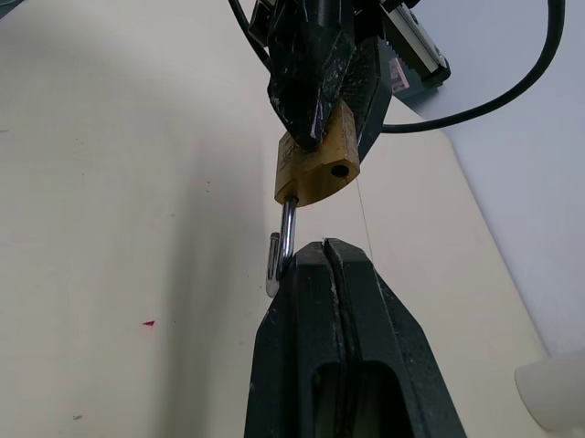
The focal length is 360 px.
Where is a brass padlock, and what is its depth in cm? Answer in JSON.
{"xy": [312, 175], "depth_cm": 10.1}
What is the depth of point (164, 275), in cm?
20.8
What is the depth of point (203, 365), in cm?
19.7
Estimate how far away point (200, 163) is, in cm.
27.4
